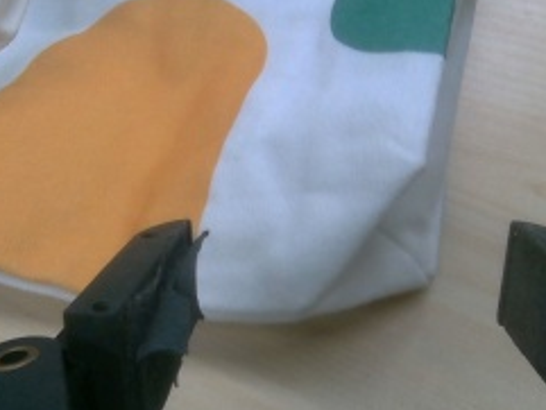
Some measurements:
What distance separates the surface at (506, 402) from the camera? Approximately 5.5 in
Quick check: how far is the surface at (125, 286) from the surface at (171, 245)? Approximately 0.6 in
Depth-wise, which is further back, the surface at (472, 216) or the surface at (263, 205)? The surface at (472, 216)
